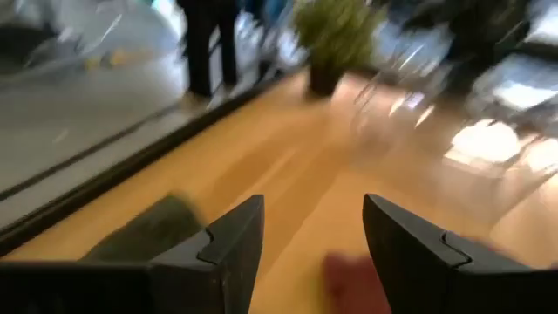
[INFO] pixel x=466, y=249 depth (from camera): 0.063 metres
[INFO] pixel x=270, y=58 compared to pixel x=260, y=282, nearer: pixel x=260, y=282
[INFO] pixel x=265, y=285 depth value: 0.300 metres
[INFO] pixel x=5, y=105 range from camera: 2.076 metres
